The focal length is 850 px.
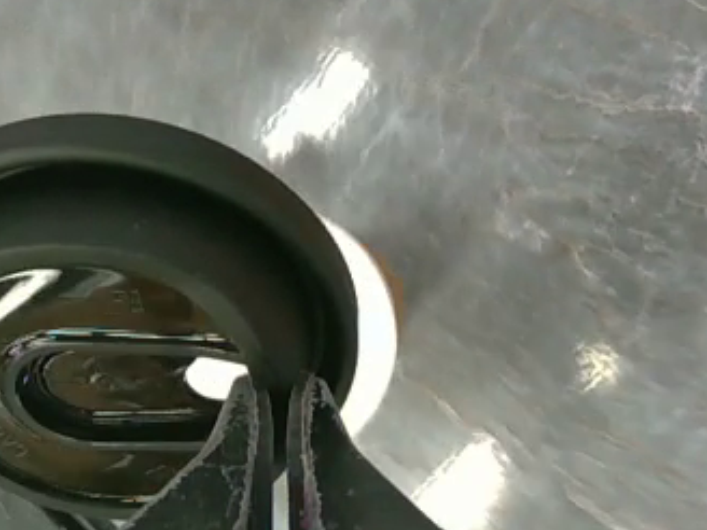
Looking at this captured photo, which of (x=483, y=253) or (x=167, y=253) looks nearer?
(x=167, y=253)

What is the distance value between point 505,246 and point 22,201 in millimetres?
272

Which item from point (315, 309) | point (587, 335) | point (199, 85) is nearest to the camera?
point (315, 309)

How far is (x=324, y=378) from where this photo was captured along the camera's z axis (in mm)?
154

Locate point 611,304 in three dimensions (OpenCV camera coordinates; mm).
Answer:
(108, 17, 364)

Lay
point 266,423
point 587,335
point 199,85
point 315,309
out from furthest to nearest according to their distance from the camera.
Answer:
point 199,85 → point 587,335 → point 315,309 → point 266,423

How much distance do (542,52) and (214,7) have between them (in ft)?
0.497

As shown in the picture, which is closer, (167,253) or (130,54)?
(167,253)

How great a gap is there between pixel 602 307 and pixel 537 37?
11.7 cm

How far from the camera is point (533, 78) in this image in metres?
0.365

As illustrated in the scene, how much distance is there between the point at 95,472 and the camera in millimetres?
153

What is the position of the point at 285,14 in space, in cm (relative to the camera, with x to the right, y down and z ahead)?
(-3.2, -11.5, 38.7)

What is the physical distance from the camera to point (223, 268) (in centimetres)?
12.8

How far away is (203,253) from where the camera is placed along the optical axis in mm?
127

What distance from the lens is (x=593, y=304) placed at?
365 mm

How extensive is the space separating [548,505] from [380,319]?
142 millimetres

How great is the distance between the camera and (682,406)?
14.17 inches

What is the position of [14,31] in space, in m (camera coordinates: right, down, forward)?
(-0.173, -0.119, 0.420)

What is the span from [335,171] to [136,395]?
0.252 meters

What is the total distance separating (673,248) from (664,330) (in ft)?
0.112

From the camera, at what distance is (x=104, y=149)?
124 mm

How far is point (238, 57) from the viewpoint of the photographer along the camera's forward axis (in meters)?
0.394

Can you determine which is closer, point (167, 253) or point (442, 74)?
point (167, 253)
